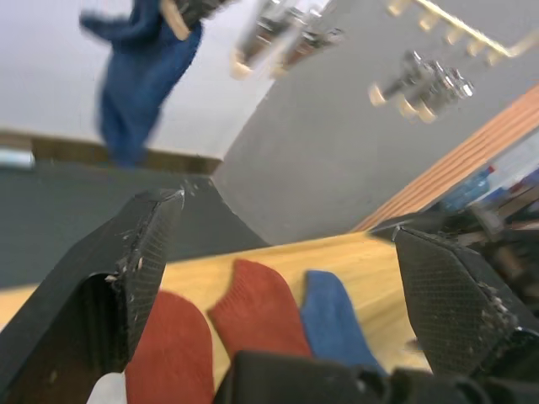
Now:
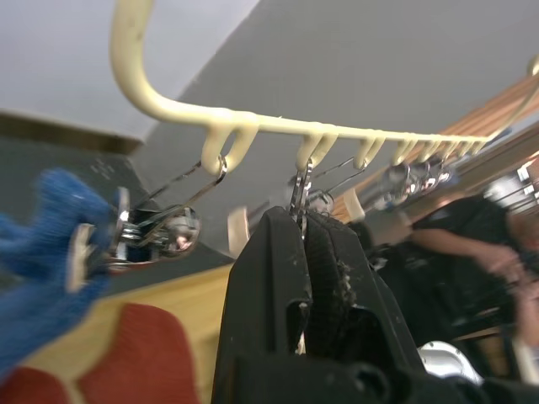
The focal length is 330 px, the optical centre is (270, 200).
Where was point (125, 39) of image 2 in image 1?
out of view
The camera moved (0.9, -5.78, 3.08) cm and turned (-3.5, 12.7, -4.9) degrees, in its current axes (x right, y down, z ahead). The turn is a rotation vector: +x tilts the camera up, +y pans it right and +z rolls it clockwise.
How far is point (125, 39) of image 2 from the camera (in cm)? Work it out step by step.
Match in image 1: out of view, so can't triangulate
Depth by eye ≈ 7.4 cm
